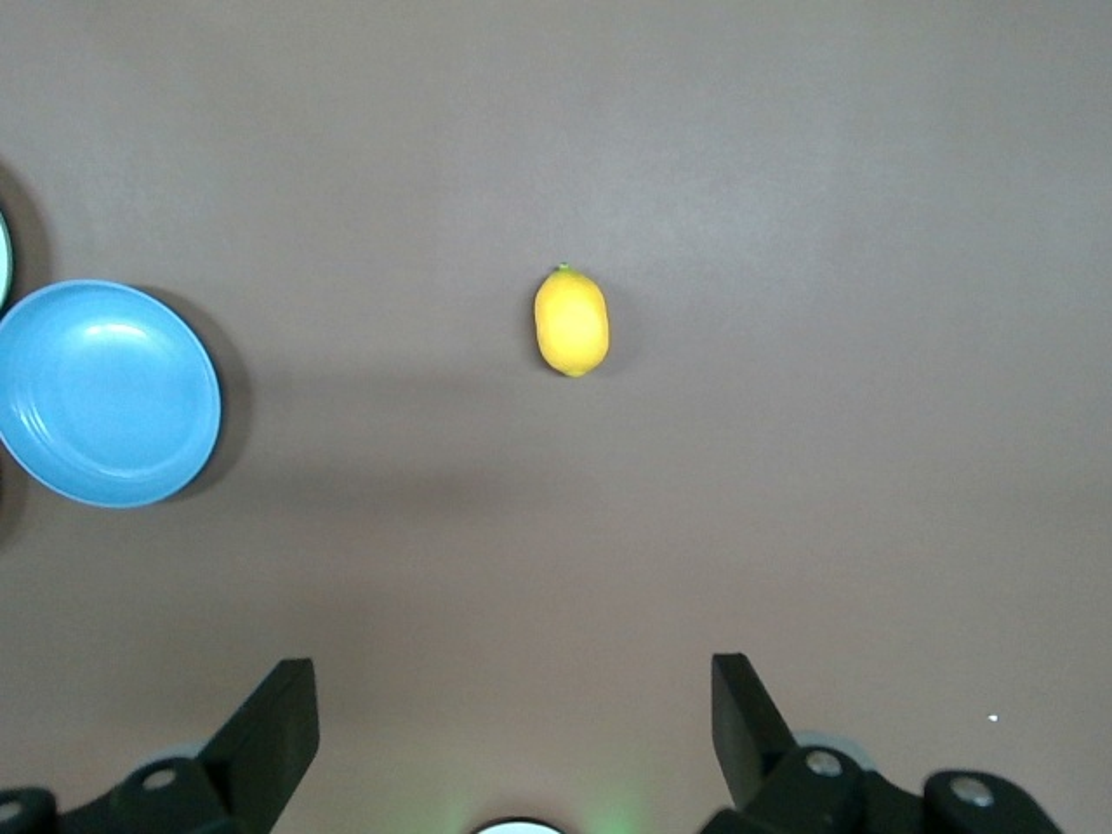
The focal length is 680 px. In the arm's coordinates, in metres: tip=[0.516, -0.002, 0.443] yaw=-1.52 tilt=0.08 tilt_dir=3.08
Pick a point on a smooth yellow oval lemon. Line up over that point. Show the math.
Smooth yellow oval lemon: at (569, 308)
Spot straight below the gripper: (547, 390)
Offset right in the picture: about 0.020 m
Offset up in the picture: about 0.074 m
Picture right, in the arm's axes = (cos(yaw), sin(yaw)) = (cos(-1.52), sin(-1.52)) = (0.051, -0.999)
Picture up, in the arm's axes = (-sin(yaw), cos(yaw)) = (0.999, 0.051)
Move = offset right * picture right + offset up * picture up = 0.020 * (0.051, -0.999) + 0.074 * (0.999, 0.051) = (0.075, -0.016) m
Goal = tip + move = (0.516, -0.002) + (0.075, -0.016) = (0.591, -0.018) m
Distance to move = sqrt(0.075^2 + (-0.016)^2) = 0.077 m
Lined up to begin with (within 0.02 m)? 0.077 >= 0.02, so no
